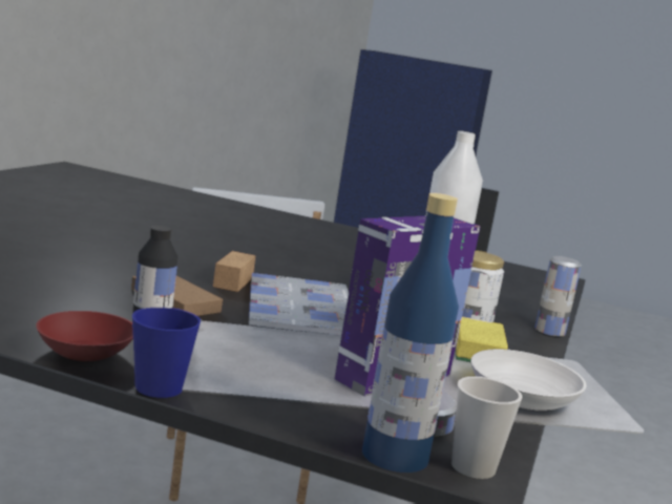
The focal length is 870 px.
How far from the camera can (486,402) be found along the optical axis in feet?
3.05

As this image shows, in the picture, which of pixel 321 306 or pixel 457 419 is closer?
pixel 457 419

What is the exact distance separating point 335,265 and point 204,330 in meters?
0.52

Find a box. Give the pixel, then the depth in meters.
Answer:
[233, 271], 1.470 meters

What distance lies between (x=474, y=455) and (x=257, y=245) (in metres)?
0.94

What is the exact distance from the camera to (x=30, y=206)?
5.985 ft

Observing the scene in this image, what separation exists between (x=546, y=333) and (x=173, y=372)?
729 millimetres

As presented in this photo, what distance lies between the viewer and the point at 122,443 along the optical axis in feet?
9.27

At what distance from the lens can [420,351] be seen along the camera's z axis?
0.91m

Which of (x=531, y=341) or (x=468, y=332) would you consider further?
(x=531, y=341)

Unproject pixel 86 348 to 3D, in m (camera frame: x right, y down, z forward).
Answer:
(-0.305, 0.117, 1.069)

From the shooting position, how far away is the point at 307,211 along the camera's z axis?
110.06 inches

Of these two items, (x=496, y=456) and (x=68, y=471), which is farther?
(x=68, y=471)

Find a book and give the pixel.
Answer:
[297,305]

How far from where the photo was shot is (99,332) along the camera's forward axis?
1.17 m

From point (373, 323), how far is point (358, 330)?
2.9cm

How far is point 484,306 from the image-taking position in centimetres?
148.4

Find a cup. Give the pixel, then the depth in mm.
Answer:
(482, 424), 939 mm

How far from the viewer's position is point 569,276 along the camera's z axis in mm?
1471

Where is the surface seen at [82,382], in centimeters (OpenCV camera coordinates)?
(-30.6, 15.8, 105.5)
